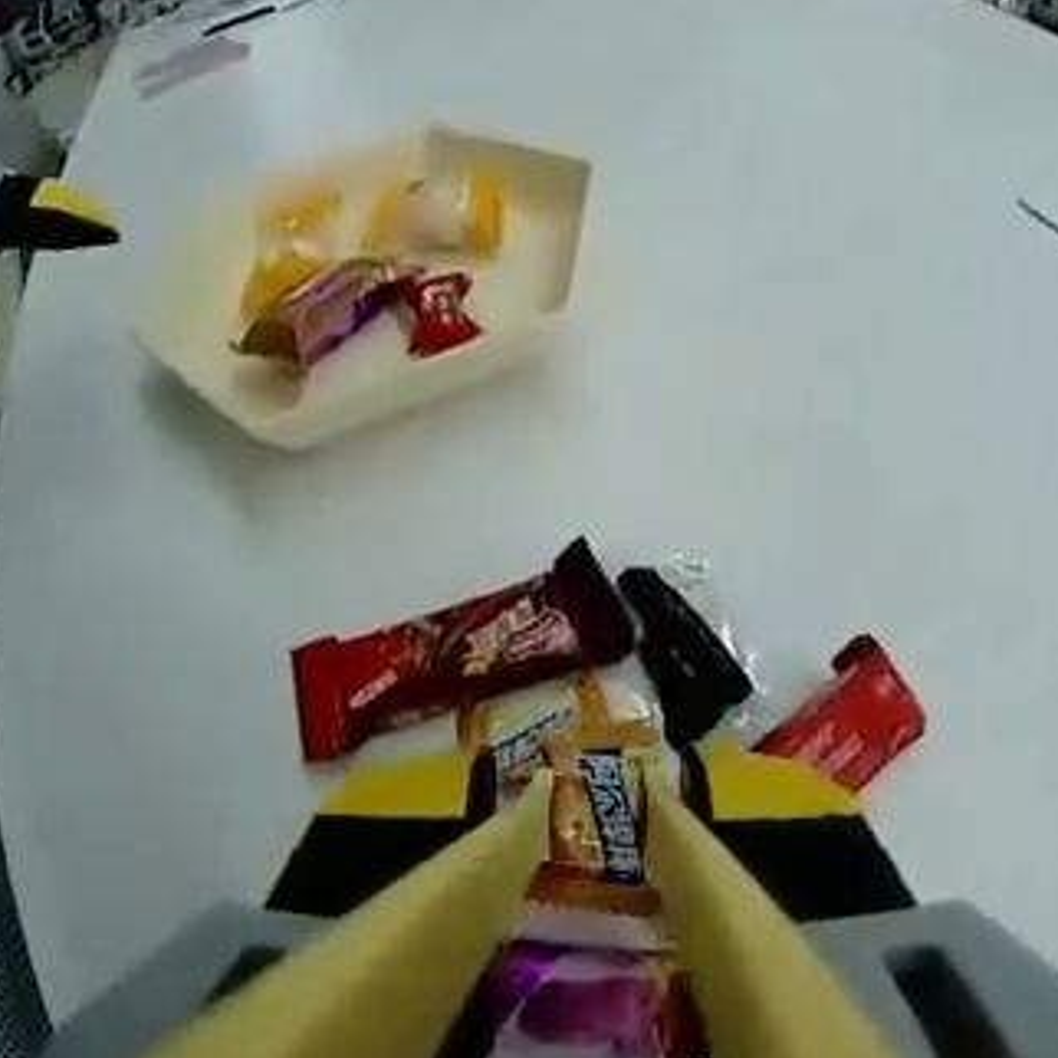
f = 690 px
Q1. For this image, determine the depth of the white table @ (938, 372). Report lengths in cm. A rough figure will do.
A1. 26 cm

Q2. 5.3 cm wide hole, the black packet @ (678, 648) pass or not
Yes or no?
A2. yes

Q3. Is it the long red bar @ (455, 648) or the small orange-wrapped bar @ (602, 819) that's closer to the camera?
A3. the small orange-wrapped bar

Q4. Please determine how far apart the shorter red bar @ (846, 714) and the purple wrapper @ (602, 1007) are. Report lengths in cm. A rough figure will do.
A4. 9 cm

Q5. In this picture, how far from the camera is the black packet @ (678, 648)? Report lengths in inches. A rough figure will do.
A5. 7 in

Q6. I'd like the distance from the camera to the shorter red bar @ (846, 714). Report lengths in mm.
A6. 160 mm

